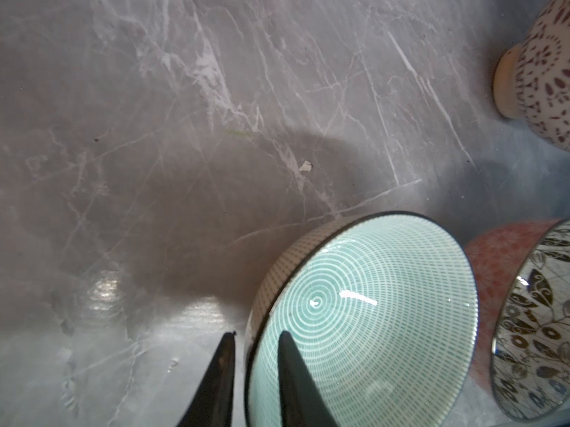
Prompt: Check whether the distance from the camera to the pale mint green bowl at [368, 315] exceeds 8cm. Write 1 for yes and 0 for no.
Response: 1

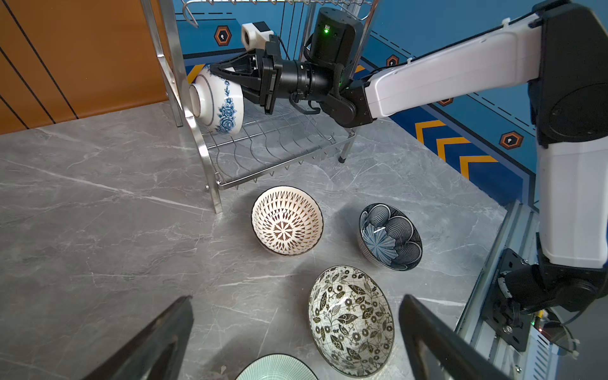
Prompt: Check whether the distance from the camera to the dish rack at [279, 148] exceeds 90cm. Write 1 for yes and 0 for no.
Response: 0

